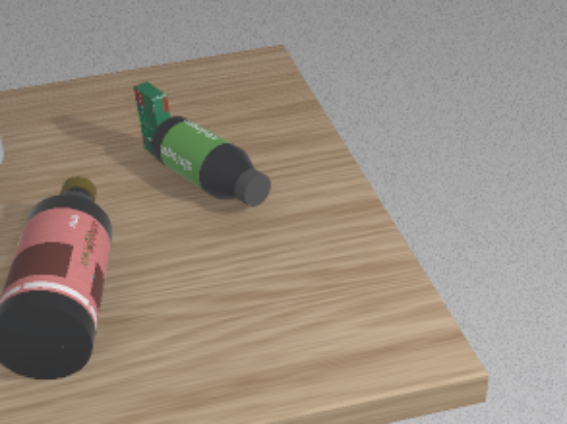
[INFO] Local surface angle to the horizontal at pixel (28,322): 90°
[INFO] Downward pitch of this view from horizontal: 36°
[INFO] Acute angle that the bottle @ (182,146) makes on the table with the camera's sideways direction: 47°
